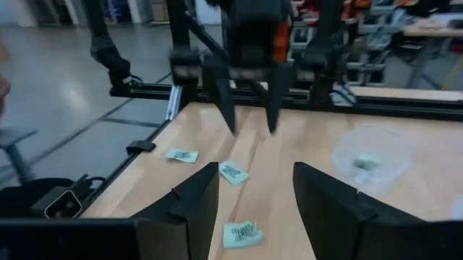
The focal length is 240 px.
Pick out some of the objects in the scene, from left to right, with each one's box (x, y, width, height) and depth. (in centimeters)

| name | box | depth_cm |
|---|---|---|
| gray stool | [0, 128, 37, 57] | 70.5 |
| green paper packet | [166, 149, 33, 14] | 45.9 |
| green paper packet | [219, 160, 31, 26] | 41.9 |
| green paper packet | [223, 221, 40, 27] | 31.2 |
| clear plastic bowl | [332, 126, 81, 68] | 43.9 |
| green paper packet | [353, 154, 29, 16] | 41.7 |

